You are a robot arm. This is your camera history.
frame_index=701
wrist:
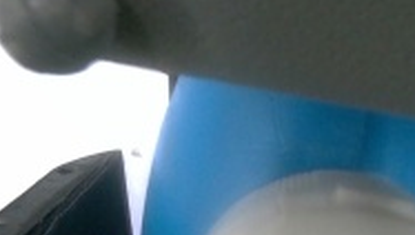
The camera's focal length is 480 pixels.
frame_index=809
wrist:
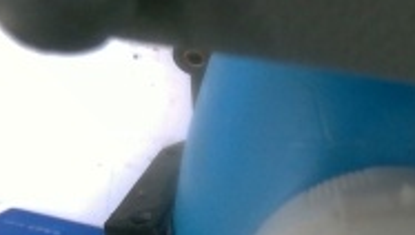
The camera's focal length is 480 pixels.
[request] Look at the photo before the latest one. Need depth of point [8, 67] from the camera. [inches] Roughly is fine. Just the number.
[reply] 16
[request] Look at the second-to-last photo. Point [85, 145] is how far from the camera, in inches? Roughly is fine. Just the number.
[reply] 16
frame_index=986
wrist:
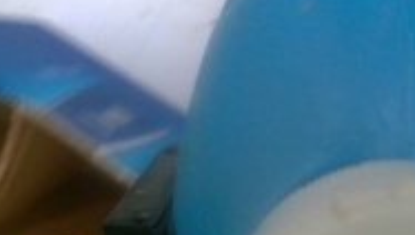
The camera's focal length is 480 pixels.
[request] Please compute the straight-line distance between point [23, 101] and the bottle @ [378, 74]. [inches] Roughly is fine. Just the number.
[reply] 9
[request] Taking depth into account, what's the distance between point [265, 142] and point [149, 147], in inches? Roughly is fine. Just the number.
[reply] 9
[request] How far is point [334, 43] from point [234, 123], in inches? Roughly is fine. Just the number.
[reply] 1
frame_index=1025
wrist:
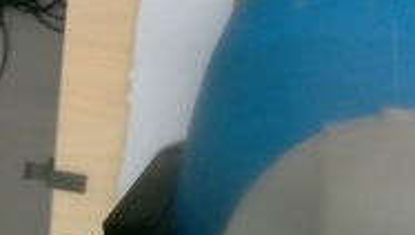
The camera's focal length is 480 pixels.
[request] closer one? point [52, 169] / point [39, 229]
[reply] point [52, 169]
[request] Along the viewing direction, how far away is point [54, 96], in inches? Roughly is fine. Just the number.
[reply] 51
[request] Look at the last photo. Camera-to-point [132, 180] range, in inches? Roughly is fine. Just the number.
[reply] 22
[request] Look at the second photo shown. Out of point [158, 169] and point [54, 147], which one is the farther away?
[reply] point [54, 147]
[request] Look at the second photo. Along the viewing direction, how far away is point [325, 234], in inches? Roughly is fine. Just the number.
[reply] 2
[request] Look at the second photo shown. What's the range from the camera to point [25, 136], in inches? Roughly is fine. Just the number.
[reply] 17
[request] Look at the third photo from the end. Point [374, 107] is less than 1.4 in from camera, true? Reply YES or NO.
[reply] NO.
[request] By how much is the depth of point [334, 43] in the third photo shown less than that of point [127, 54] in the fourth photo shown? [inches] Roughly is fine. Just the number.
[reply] 19
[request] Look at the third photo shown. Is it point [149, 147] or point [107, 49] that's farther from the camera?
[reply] point [107, 49]
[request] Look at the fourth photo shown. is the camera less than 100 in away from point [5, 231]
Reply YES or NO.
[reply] YES.
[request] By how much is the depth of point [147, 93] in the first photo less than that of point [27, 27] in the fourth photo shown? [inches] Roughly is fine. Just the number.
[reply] 37
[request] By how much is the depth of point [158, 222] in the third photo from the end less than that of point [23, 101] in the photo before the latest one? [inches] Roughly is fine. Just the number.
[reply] 7
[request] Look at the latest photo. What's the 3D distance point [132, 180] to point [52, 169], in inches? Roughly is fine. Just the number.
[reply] 4
